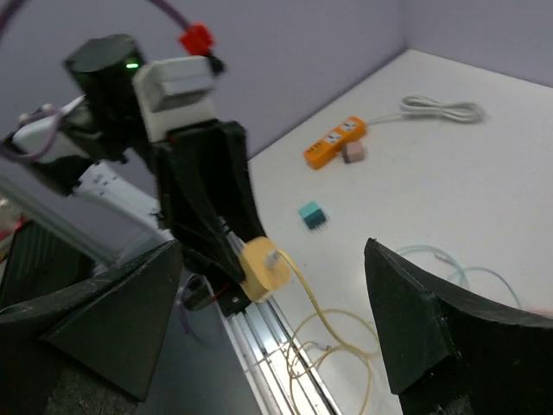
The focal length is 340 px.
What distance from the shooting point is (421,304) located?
85mm

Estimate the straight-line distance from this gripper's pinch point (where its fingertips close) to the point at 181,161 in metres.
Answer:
0.139

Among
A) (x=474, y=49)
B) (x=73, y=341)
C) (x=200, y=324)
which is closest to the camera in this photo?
(x=73, y=341)

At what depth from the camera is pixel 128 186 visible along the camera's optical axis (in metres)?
0.581

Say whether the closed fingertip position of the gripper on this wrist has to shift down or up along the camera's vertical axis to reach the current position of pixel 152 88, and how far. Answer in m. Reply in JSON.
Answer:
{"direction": "up", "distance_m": 0.098}

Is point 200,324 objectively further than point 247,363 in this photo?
Yes

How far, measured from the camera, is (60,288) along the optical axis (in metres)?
0.838

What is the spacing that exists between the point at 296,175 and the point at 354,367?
0.448 metres

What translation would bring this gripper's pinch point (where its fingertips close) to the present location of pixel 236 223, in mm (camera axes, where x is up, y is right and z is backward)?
(2, -38, -163)

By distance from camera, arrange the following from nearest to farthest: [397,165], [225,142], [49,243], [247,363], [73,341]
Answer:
[73,341]
[225,142]
[247,363]
[397,165]
[49,243]

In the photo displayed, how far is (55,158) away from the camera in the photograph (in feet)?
1.631

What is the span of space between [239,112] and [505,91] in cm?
59.7

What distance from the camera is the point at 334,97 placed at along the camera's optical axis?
0.956m

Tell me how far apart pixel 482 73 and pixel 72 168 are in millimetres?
865

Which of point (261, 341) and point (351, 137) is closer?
point (261, 341)

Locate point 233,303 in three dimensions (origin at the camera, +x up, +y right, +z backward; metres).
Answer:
(-0.182, -0.093, -0.637)

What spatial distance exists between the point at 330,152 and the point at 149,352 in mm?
707

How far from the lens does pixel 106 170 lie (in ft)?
1.874

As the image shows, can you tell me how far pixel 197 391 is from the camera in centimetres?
56.8

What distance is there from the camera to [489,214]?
1.834ft

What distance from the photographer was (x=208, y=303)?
666 mm

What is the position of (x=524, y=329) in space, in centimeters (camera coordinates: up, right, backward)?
(-1.8, 3.5, -4.8)

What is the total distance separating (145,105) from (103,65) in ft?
0.197

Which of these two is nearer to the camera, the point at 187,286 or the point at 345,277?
the point at 345,277

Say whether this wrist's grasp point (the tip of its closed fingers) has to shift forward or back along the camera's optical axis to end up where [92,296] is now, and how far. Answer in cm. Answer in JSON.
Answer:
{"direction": "back", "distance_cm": 6.3}

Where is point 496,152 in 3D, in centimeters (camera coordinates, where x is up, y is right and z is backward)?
(9.9, 39.8, -62.7)

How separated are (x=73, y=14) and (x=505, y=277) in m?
0.829
